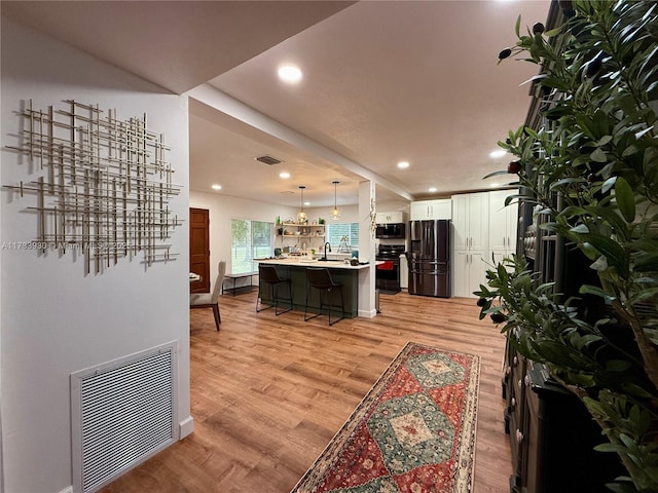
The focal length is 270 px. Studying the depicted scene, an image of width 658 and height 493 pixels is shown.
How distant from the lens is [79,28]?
47.6 inches

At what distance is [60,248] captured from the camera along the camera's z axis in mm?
1315

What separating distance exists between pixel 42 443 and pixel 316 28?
2487 millimetres

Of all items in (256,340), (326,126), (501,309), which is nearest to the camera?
(501,309)

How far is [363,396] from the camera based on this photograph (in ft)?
7.54

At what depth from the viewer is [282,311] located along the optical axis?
5.04 meters

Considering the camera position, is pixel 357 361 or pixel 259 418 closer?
pixel 259 418

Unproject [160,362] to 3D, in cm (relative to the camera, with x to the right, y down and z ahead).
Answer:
(-107, 73, 170)

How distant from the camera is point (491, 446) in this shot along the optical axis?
1.77m

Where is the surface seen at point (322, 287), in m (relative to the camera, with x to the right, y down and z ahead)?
(-0.11, 0.65, 4.26)

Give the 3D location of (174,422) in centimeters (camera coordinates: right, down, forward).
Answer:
(-103, 117, 178)

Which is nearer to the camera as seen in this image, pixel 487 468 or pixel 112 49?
pixel 112 49

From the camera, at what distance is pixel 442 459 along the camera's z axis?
1.64 meters

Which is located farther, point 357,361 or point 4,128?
point 357,361

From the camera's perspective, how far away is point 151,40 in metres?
1.28

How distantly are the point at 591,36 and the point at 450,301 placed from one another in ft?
19.3

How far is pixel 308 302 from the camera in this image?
4.95 metres

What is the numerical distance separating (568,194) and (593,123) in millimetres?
186

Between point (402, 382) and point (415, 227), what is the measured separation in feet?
14.5

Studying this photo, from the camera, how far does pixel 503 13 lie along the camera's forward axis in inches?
53.6

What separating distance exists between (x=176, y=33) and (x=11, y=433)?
1.94m

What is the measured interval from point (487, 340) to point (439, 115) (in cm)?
294

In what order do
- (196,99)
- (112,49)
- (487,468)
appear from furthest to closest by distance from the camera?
(196,99) > (487,468) > (112,49)
